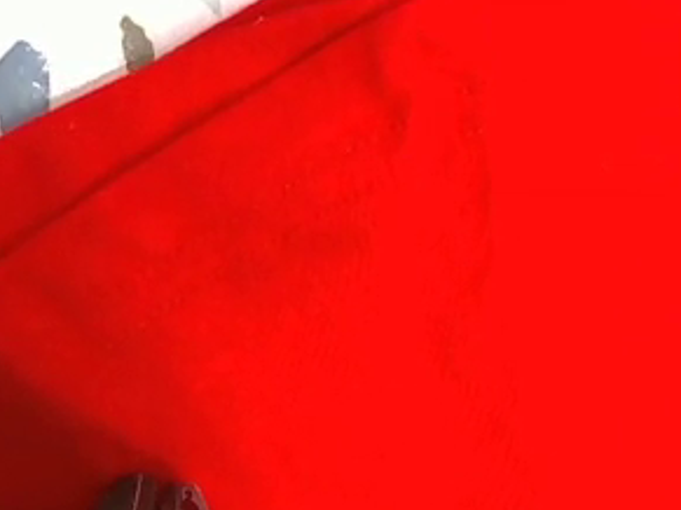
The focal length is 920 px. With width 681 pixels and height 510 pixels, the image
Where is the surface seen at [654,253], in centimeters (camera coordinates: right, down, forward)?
(5.8, 0.0, 18.3)

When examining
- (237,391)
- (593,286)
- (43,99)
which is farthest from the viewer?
(593,286)

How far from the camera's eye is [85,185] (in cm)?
12.9

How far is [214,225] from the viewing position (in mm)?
138

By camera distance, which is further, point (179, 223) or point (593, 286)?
point (593, 286)

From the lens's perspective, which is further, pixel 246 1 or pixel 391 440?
pixel 391 440

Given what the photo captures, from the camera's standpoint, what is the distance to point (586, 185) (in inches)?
6.78

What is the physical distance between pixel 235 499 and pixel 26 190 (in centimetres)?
6.2

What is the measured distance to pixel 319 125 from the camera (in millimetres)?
142

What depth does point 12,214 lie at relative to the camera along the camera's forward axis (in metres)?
0.124

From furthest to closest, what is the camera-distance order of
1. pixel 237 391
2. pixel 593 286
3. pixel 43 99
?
pixel 593 286, pixel 237 391, pixel 43 99

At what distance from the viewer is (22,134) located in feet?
0.403

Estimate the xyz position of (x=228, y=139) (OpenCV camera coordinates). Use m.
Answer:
(-0.017, -0.017, 0.136)

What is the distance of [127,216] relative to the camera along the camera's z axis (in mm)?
131

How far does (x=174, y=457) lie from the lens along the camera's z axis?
0.143 meters

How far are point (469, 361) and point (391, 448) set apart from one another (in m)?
0.021

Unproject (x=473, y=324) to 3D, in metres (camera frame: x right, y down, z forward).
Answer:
(0.023, 0.013, 0.166)

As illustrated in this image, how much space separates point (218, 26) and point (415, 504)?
9.2 centimetres

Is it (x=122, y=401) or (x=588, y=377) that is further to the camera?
(x=588, y=377)

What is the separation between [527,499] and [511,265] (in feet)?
0.161

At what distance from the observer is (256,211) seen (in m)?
0.140

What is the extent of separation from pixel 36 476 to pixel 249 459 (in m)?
0.036

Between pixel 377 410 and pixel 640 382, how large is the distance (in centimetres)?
6.1
